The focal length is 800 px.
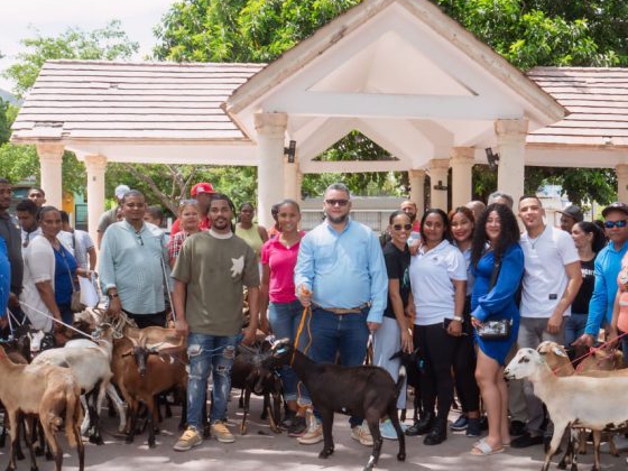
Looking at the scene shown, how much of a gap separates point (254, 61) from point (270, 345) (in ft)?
52.4

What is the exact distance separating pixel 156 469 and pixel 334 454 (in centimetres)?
148

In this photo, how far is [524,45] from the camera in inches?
725

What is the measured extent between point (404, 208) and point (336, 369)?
8.77 feet

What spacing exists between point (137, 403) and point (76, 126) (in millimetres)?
8742

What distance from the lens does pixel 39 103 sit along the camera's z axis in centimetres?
1538

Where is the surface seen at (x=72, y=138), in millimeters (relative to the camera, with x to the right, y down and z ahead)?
(-4259, -1708, 14398)

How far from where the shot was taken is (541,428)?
6.95 m

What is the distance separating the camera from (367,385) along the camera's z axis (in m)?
6.43

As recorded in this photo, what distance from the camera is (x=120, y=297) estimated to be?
25.7 feet

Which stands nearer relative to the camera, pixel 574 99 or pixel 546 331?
pixel 546 331

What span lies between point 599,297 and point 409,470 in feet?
7.46

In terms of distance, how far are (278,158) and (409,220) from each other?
151 inches

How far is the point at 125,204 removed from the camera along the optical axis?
776cm

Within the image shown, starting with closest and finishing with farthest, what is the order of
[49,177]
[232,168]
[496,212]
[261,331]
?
[496,212]
[261,331]
[49,177]
[232,168]

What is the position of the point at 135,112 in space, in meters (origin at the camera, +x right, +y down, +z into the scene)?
(-3.37, -2.32, 15.38)

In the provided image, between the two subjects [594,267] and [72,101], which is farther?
[72,101]

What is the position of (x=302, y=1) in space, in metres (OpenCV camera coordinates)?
(-0.30, -6.10, 21.19)

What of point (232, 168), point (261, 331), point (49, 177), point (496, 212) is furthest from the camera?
point (232, 168)

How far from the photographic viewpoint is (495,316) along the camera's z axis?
676 cm

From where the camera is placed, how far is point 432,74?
11373 mm

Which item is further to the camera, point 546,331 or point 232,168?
point 232,168

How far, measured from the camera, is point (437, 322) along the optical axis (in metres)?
7.11
